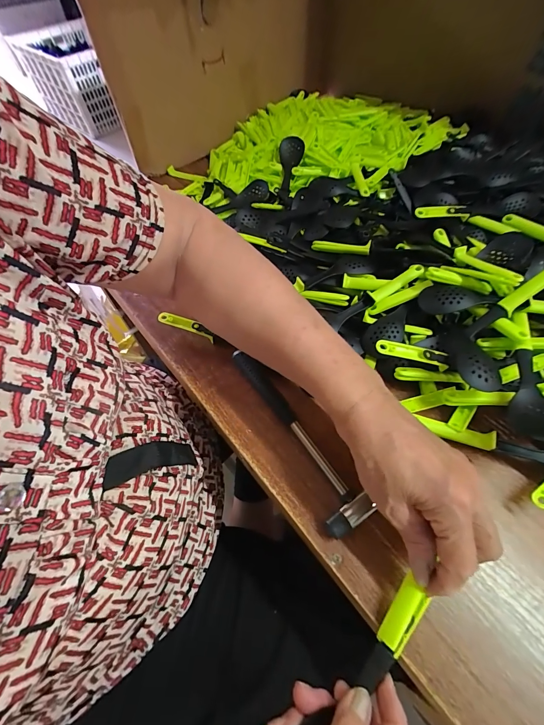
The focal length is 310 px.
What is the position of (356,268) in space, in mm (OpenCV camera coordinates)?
(108, -120, 397)

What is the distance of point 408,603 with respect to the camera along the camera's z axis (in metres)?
0.227

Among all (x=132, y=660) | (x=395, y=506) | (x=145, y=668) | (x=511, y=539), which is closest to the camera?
(x=395, y=506)

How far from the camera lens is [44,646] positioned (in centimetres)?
18.0

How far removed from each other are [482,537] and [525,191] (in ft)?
1.489

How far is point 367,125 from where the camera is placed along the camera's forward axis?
546mm

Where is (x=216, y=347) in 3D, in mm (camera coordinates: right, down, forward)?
(-67, -18, 375)

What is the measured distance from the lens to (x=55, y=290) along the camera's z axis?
0.200 meters

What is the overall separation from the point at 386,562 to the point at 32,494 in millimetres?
258

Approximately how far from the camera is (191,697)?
338 millimetres

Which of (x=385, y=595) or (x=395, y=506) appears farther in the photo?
(x=385, y=595)

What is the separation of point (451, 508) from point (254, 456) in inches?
6.71

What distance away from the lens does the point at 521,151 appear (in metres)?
0.451

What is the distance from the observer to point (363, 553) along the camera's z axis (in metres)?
0.261

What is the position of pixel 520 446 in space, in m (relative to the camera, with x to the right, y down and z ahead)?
(0.228, 0.077, 0.286)

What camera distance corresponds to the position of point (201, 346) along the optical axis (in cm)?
37.4

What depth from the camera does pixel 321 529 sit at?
0.886 ft

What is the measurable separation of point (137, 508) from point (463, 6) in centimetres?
89.5

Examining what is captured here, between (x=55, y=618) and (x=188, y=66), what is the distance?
2.209ft

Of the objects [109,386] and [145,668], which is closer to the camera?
[109,386]

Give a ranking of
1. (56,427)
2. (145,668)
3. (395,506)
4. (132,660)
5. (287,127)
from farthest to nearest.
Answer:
(287,127) → (145,668) → (132,660) → (395,506) → (56,427)

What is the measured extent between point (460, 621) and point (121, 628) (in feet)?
0.904

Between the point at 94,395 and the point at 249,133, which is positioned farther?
the point at 249,133
